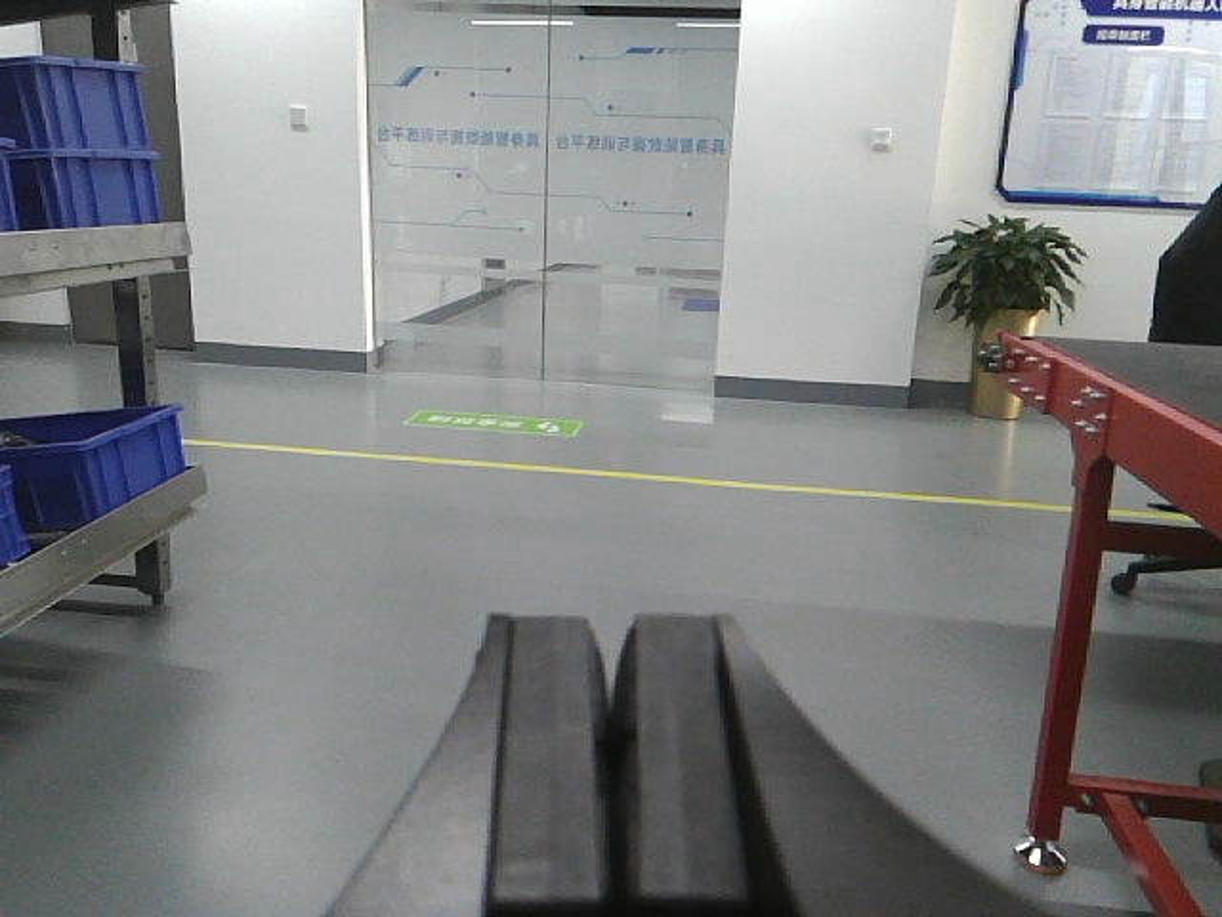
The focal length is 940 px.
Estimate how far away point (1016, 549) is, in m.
2.84
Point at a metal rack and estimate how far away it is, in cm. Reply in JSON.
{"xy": [121, 256], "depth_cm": 180.0}
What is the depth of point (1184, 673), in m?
2.12
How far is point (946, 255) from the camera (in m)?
4.51
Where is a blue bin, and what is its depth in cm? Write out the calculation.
Position in the image: (62, 104)
Edges: (75, 60), (75, 148)
Size in the image = 148 - 60 = 88 px
Real size ≈ 15.4 cm
Depth = focal length · real size / size in the image = 940 · 15.4 / 88 = 164.5 cm
